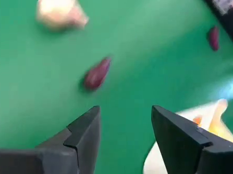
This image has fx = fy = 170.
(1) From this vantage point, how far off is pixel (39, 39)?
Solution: approximately 0.201 m
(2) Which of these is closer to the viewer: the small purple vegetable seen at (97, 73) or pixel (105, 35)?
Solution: the small purple vegetable seen at (97, 73)
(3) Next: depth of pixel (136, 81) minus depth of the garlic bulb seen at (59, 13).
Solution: approximately 0.071 m
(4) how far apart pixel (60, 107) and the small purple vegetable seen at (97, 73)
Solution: approximately 0.060 m
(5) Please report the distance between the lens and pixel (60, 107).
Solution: approximately 0.195 m
